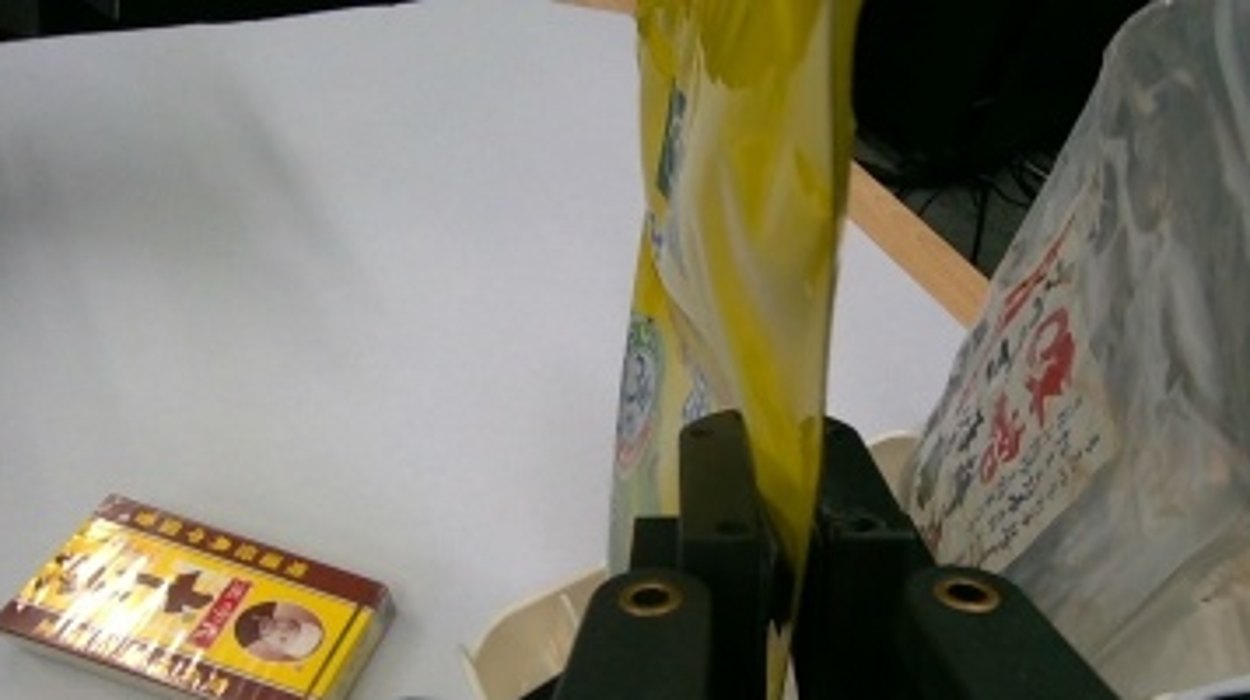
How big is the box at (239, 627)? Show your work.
Actual size ≈ 12.3 cm
Edges: (45, 560), (360, 669)
Apparent size = √((360 − 45)² + (669 − 560)²) = 333 px
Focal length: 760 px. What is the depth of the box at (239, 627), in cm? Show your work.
Distance from the camera = focal length × actual size ÷ apparent size = 760 × 12.3 ÷ 333 = 28.1 cm
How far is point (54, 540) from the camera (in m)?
0.306
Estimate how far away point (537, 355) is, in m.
0.404
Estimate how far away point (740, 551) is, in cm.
7.8
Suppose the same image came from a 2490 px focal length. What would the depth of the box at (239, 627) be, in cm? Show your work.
Distance from the camera = focal length × actual size ÷ apparent size = 2490 × 12.3 ÷ 333 = 92.0 cm
